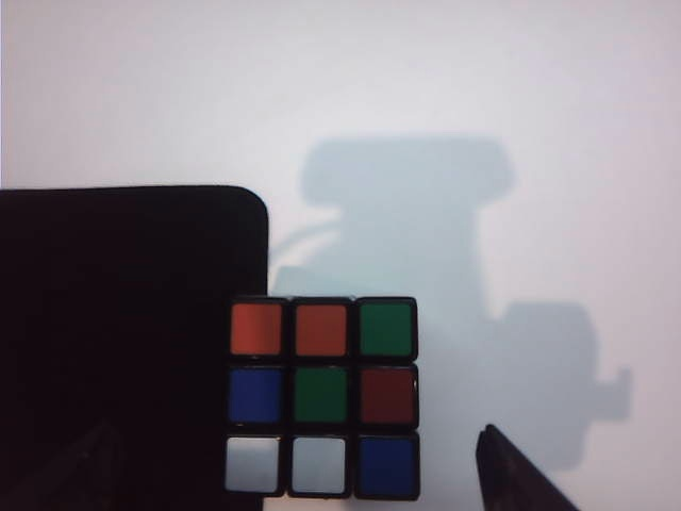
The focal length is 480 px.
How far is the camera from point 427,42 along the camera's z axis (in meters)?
0.206

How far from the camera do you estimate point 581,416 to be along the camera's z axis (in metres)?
0.189

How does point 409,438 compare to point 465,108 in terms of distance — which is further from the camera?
point 465,108

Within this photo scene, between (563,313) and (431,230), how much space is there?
6.1 centimetres

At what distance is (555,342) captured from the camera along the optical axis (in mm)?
192

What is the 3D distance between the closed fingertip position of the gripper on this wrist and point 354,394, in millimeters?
43

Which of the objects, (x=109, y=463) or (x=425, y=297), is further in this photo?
(x=425, y=297)

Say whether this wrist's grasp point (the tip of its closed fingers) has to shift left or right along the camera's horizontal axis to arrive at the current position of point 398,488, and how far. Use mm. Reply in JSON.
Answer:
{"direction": "right", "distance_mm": 23}

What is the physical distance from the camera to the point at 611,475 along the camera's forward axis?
7.35 inches

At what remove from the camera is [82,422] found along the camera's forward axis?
0.196 m

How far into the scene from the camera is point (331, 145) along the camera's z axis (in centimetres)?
20.4

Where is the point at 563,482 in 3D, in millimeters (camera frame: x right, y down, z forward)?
(84, 88, 187)

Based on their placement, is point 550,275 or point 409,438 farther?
point 550,275

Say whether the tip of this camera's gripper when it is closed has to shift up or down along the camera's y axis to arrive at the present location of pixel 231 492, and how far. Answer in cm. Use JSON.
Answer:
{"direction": "down", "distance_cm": 3.0}

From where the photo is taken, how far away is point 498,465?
0.083 meters

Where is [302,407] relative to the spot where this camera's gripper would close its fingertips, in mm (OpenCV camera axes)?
(-4, 6, 42)

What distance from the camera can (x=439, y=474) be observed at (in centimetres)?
19.0

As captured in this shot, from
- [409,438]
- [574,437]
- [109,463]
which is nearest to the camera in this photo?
[109,463]

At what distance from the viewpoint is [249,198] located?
0.201m

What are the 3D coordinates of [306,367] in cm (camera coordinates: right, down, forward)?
(-1.1, 3.3, 13.9)

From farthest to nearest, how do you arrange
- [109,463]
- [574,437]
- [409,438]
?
[574,437] > [409,438] > [109,463]

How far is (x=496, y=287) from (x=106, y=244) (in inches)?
6.33

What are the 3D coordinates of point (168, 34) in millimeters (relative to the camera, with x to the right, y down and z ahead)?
(-78, -96, 212)

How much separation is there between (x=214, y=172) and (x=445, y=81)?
0.105 meters

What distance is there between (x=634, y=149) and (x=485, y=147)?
0.059 m

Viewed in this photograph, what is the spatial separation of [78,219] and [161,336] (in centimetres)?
6.1

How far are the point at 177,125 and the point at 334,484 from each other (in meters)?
0.156
